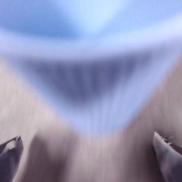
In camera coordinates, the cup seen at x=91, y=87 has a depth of 4 inches.
